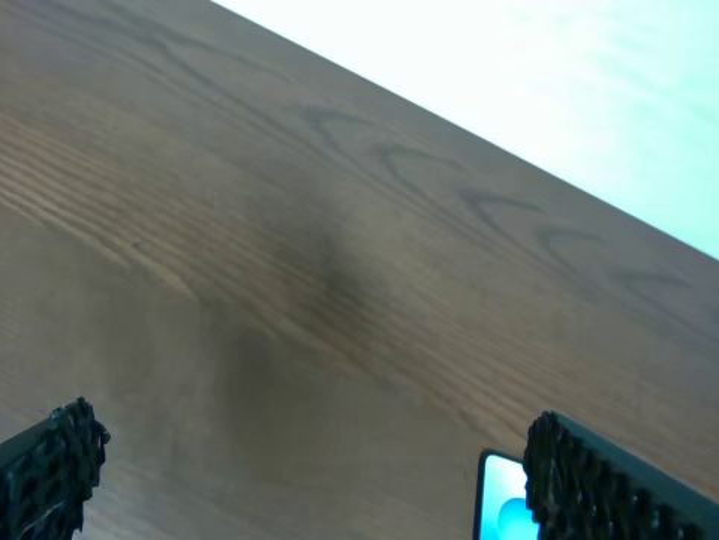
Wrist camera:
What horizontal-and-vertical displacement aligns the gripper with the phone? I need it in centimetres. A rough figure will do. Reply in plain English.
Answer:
Correction is 15 cm to the right and 27 cm down.
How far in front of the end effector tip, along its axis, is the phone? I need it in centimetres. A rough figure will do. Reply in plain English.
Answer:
Approximately 19 cm.
